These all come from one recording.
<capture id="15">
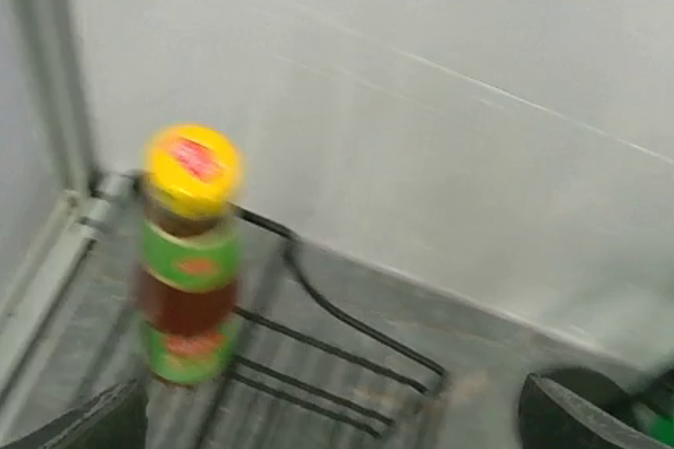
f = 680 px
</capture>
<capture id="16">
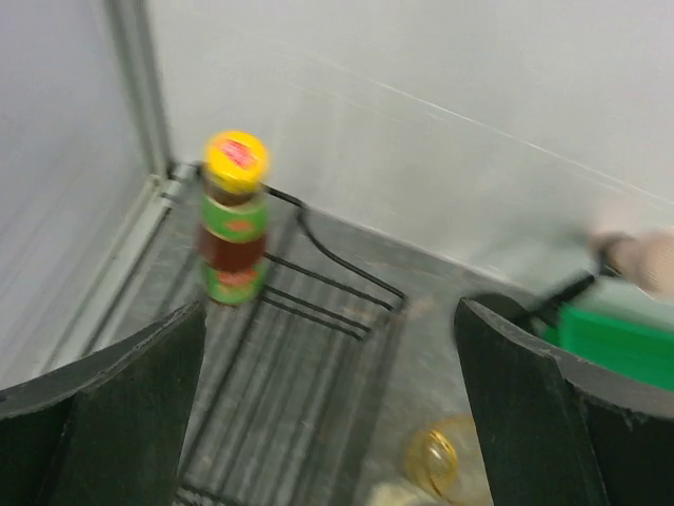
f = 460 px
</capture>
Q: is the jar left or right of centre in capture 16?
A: left
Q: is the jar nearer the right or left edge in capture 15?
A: left
